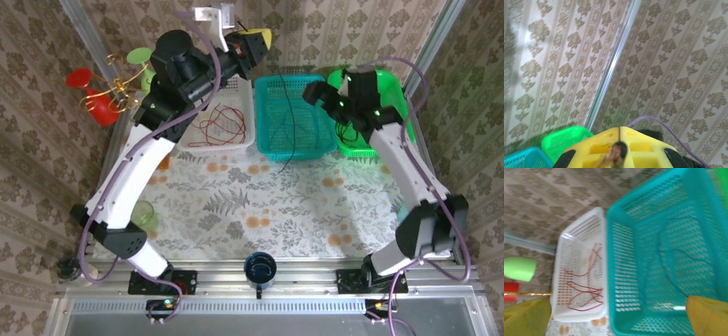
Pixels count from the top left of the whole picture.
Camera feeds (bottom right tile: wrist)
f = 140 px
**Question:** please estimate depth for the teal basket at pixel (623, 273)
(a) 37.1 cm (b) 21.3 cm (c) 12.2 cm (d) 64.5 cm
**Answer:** (a) 37.1 cm

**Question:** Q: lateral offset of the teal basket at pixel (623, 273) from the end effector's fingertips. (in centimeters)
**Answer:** right by 1.7 cm

